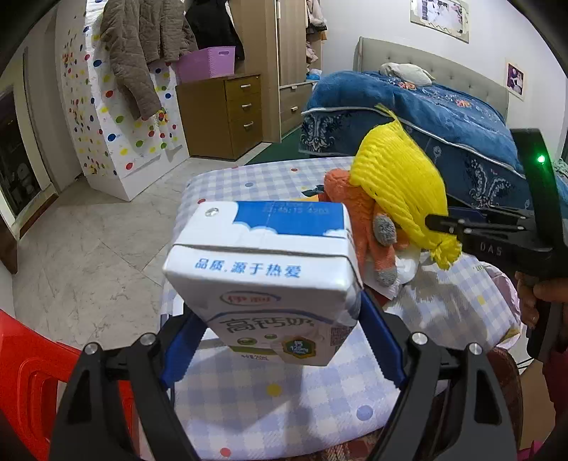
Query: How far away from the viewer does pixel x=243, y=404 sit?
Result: 14.4 centimetres
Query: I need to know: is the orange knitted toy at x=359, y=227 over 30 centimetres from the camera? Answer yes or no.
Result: No
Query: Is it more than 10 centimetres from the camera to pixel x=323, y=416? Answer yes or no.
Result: Yes
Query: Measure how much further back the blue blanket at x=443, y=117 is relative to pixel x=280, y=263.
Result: 34.4 centimetres
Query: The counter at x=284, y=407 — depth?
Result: 14.3 centimetres
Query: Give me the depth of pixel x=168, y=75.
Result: 100.3 centimetres
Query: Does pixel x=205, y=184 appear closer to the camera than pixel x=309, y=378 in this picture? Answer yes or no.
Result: No
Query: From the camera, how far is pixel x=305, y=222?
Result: 7.5 centimetres
